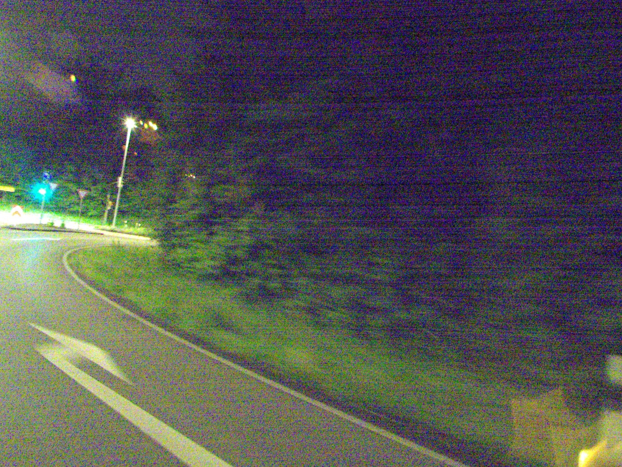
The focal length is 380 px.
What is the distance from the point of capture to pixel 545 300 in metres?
6.47

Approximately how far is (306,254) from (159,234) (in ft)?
29.6

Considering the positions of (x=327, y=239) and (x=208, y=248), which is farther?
(x=208, y=248)

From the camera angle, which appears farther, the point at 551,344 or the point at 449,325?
the point at 449,325

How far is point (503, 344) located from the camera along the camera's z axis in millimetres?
6340

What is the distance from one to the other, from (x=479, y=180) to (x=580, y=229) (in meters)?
2.47

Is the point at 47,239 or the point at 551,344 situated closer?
the point at 551,344

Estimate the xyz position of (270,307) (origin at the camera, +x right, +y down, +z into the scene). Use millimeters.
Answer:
(-986, 1734, 9260)

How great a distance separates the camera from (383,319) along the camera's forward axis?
706cm

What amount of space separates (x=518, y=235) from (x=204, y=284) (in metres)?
8.79

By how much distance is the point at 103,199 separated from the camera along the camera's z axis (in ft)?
170

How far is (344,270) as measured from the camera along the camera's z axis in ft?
27.6

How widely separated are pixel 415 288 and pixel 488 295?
1.39 metres

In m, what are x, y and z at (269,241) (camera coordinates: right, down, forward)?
(-0.98, 0.19, 8.87)

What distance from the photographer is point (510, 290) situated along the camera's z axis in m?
6.88

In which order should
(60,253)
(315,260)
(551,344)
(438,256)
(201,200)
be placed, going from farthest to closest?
(60,253), (201,200), (315,260), (438,256), (551,344)

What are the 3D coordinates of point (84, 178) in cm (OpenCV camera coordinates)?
(-3190, -755, 5268)

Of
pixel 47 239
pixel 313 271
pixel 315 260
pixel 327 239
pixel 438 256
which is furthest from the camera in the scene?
pixel 47 239

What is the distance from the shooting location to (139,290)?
804 cm

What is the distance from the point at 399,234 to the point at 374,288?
1.72 meters

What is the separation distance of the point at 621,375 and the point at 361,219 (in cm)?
534

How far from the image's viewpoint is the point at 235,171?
10.6 meters

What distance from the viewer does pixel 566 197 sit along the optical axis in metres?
7.67
